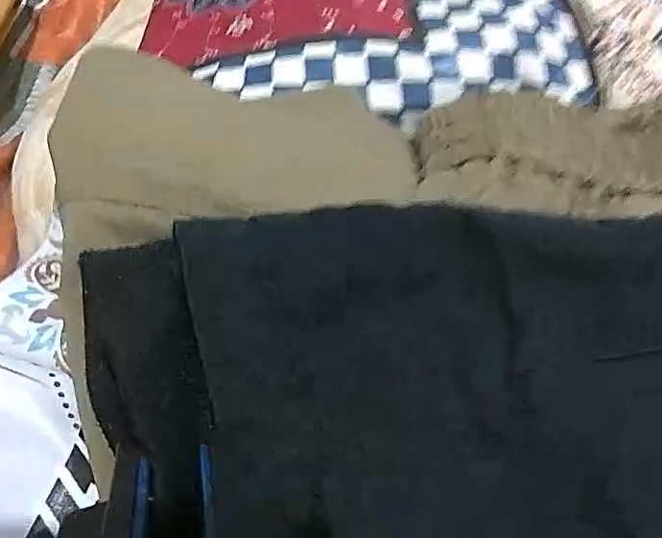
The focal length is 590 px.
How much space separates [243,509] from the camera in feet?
0.312

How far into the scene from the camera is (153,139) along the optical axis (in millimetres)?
161

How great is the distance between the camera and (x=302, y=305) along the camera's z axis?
14.0 cm

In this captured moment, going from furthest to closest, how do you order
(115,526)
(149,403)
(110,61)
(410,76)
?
1. (410,76)
2. (110,61)
3. (149,403)
4. (115,526)

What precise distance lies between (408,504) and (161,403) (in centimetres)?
5.9

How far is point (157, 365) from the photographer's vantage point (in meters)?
0.129

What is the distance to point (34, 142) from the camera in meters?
0.268

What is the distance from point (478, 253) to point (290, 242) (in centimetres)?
5.1

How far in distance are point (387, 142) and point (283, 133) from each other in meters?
0.050

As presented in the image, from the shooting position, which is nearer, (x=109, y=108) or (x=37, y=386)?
(x=37, y=386)

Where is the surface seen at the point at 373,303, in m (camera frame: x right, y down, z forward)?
(0.011, 0.008, 0.144)

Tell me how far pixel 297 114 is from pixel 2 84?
313 mm

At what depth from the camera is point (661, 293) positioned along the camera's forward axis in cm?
15.3

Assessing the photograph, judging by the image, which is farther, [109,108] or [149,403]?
[109,108]

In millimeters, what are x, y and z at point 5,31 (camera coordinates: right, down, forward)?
(-223, -179, 355)

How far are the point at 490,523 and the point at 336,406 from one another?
0.045 m

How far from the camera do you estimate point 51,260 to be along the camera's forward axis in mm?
170

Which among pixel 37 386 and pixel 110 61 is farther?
pixel 110 61

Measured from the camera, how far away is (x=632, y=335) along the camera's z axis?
0.148m

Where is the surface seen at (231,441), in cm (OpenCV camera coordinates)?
(-2.0, 3.6, 11.9)

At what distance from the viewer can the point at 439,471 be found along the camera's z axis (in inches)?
4.93

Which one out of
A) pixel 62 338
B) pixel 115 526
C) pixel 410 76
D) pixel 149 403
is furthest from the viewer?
pixel 410 76

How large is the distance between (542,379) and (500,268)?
0.031m
